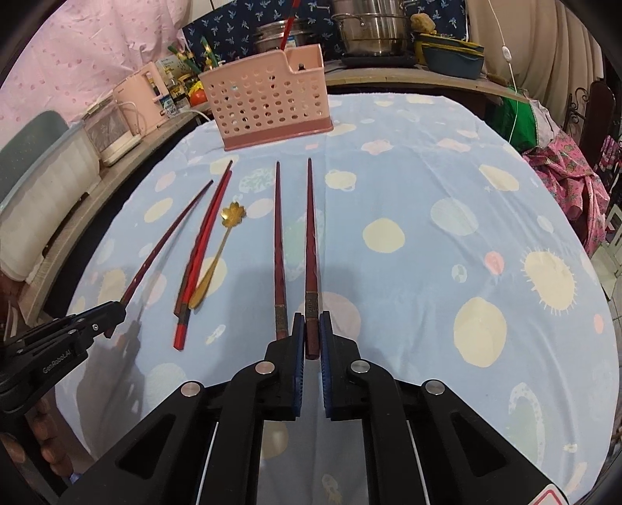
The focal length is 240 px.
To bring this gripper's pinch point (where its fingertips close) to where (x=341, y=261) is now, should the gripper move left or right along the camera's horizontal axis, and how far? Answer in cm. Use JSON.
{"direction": "right", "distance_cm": 2.0}

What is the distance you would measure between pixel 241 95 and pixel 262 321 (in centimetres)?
31.5

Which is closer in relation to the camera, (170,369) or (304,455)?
(304,455)

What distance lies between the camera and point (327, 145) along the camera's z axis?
29.5 centimetres

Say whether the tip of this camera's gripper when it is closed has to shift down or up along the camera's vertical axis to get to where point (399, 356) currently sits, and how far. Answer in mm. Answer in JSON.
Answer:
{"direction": "down", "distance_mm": 20}

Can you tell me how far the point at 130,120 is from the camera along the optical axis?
525 millimetres

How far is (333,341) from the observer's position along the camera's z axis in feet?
0.301

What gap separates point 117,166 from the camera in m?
0.440

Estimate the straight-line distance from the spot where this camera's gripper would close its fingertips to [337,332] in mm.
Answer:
24

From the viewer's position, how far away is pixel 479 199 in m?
0.190

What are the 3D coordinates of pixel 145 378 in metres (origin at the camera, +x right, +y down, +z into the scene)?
(-0.136, 0.095, 0.143)

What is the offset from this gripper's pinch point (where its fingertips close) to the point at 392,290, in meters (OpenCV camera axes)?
(0.052, -0.016, 0.027)

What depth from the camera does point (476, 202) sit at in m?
0.188

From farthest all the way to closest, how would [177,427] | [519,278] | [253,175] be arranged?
[253,175], [519,278], [177,427]

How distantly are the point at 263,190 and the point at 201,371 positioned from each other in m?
0.192

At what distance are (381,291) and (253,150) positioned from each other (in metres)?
0.288

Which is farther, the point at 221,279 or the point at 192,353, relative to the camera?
the point at 221,279

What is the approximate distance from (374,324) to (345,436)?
7.2 centimetres

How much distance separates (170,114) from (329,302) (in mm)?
981

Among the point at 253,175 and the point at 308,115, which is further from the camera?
the point at 308,115

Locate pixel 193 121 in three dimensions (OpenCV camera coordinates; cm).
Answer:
(-36.1, -42.4, 57.6)

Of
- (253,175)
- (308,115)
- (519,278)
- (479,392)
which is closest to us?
(479,392)

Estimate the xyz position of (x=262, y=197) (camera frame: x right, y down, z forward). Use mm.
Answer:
(-53, -68, 247)

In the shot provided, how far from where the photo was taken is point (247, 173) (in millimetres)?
286

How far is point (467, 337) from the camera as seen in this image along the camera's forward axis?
124 mm

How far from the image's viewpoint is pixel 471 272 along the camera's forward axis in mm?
149

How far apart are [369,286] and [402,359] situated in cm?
5.5
